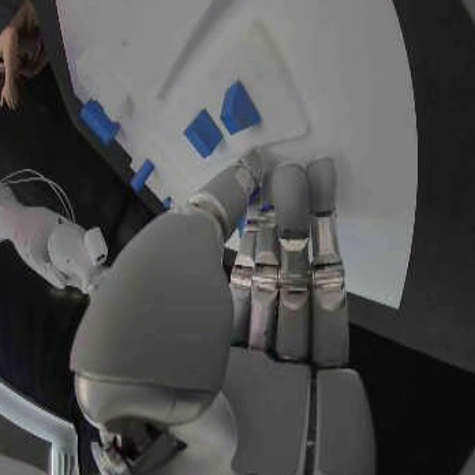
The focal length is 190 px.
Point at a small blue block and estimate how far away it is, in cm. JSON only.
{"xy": [239, 113], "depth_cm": 8.1}
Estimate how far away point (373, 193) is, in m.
0.080
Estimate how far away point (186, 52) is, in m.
0.087
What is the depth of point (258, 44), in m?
0.061
